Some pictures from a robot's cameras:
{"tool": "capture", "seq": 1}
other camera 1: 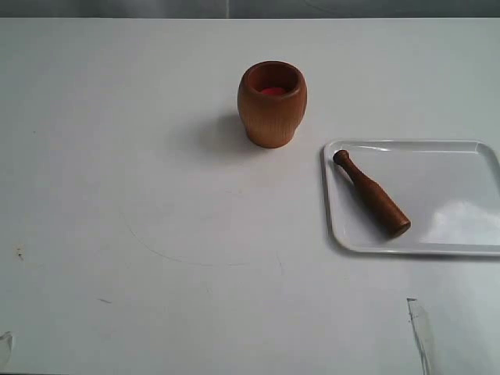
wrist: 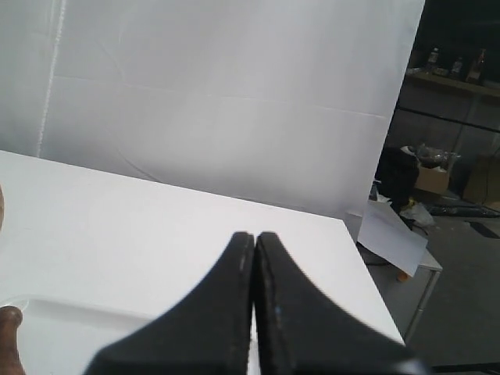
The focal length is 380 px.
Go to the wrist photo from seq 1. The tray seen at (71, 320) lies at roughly thirty-seven centimetres from the camera.
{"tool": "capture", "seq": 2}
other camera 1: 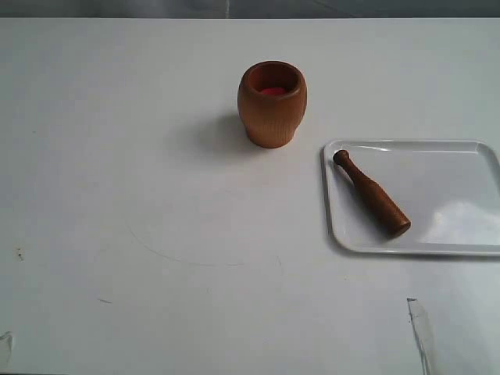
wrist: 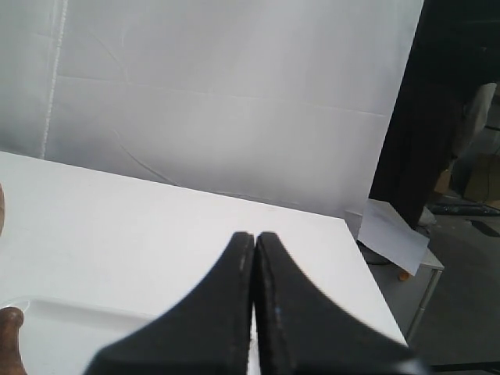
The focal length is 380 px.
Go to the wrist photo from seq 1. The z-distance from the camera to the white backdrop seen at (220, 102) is seventy-six centimetres.
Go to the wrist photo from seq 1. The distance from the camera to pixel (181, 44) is seventy-three centimetres.
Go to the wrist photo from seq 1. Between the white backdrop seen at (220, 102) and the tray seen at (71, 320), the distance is forty-nine centimetres.
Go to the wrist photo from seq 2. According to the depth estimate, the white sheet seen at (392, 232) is one hundred seven centimetres from the camera.
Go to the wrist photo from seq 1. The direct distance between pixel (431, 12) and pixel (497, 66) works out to sixty-six centimetres.
